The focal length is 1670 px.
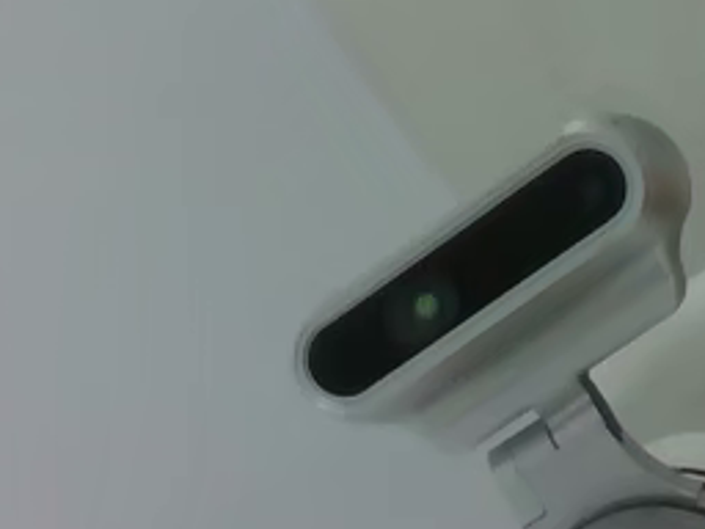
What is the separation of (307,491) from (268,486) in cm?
1.7

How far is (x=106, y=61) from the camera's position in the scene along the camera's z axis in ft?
2.38

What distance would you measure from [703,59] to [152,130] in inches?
49.80

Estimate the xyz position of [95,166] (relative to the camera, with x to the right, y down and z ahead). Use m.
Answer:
(-0.111, -0.043, 0.729)

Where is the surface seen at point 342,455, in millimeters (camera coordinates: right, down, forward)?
(-4, 82, 729)

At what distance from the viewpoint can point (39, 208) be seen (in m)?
0.73

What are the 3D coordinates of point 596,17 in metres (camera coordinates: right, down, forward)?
(0.275, -0.279, 1.874)

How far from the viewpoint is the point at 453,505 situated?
72.9 centimetres

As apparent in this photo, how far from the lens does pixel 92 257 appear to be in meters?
0.73

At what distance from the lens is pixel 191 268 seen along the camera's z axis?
728 millimetres

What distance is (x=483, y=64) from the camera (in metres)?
1.86

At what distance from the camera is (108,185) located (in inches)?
28.69

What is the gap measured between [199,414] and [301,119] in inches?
5.30

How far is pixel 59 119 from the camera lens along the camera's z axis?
729 millimetres

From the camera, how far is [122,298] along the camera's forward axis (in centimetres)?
73.1
